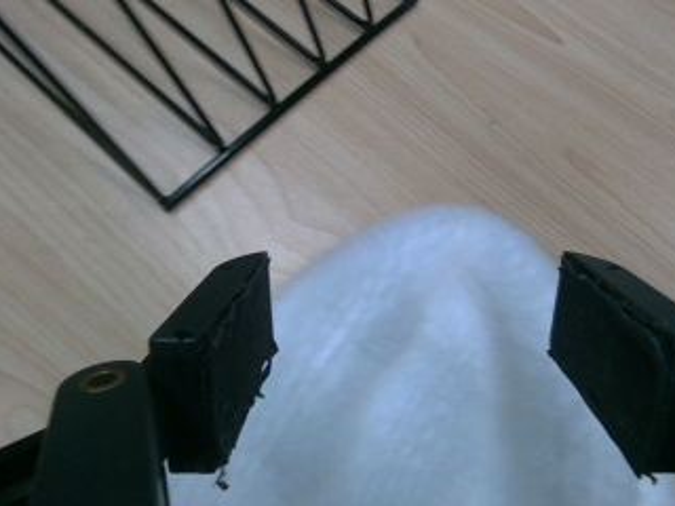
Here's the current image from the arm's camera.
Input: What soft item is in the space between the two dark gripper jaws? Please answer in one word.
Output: Cloth
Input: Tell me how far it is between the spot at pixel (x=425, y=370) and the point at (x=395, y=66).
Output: 14.1 cm
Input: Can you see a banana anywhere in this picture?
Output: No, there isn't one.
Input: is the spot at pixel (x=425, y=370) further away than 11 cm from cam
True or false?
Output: True
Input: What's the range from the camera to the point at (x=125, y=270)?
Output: 18.5 cm
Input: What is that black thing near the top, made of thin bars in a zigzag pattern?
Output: It looks like part of a wire rack or basket.
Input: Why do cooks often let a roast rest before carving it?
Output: Resting helps the meat keep more of its juices when it is cut.
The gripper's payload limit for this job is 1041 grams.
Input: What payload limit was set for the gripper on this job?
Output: 1041 grams
